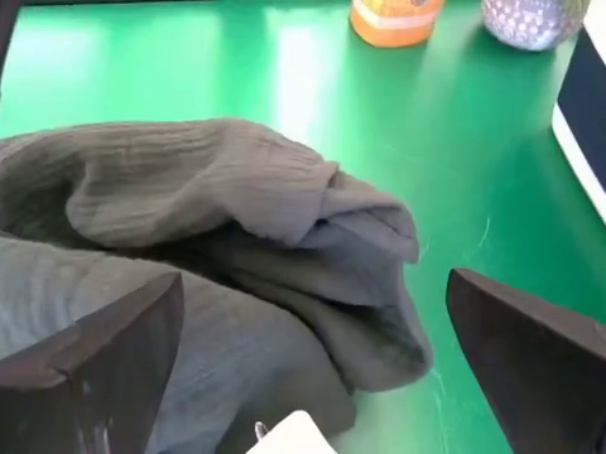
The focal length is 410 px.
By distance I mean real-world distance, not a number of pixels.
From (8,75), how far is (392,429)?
1.399ft

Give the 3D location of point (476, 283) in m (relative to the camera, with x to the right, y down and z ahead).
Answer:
(0.039, 0.013, 0.097)

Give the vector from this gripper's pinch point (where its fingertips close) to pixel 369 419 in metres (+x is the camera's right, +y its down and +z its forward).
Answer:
(0.033, 0.087, 0.119)

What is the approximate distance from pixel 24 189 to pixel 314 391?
164 mm

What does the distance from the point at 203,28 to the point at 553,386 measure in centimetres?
42.9

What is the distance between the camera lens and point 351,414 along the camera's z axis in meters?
0.203

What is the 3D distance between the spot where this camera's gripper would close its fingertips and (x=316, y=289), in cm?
8.1

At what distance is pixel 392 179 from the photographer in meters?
0.320

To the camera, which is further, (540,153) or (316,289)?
(540,153)

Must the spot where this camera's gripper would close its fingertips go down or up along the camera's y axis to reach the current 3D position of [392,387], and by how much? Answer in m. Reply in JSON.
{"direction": "down", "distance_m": 0.056}

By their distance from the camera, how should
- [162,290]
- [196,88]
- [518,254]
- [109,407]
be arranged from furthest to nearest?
[196,88]
[518,254]
[162,290]
[109,407]

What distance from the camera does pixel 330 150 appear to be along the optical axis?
1.089 ft

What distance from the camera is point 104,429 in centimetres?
6.5

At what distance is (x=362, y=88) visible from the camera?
37.3 centimetres

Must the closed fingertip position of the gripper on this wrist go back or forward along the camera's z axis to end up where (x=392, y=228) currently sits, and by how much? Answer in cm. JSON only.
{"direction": "forward", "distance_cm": 5.8}

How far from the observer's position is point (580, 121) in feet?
1.015

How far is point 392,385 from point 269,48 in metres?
0.329

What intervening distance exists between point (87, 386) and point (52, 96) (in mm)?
369

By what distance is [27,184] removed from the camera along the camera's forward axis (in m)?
0.186

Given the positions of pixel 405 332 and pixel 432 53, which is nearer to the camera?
pixel 405 332

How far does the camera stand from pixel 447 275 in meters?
0.279

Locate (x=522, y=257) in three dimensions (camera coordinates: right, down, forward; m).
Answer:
(0.149, 0.021, 0.291)

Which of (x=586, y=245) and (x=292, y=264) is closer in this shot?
(x=292, y=264)

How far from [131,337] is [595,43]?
33.2 centimetres

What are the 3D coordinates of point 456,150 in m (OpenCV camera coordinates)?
(0.123, -0.062, 0.340)

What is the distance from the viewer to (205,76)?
0.370m

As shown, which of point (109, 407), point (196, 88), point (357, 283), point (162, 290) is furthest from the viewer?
point (196, 88)
